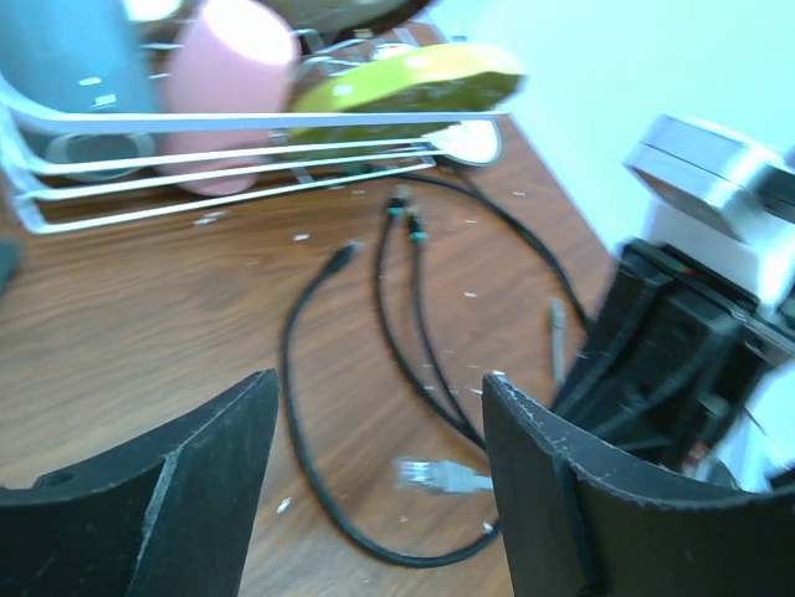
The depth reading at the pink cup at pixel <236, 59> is 267 millimetres.
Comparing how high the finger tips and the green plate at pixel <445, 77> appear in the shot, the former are lower.
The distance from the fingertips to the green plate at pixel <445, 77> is 222 millimetres.
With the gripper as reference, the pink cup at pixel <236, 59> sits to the left.
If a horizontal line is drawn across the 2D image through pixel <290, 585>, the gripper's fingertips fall above it.
